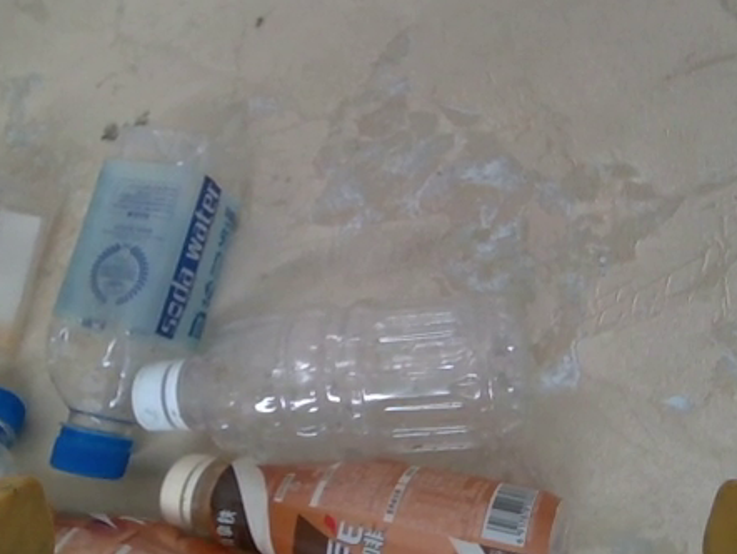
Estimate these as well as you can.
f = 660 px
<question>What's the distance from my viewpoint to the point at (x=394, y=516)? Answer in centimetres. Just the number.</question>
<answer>22.6</answer>
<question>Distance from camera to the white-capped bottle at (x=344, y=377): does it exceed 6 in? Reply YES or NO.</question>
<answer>YES.</answer>
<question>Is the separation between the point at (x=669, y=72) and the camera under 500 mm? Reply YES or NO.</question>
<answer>YES.</answer>
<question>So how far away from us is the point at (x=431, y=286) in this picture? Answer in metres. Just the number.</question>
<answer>0.308</answer>
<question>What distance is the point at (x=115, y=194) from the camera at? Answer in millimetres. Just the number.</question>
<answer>302</answer>
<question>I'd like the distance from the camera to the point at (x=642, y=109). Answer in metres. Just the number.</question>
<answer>0.308</answer>
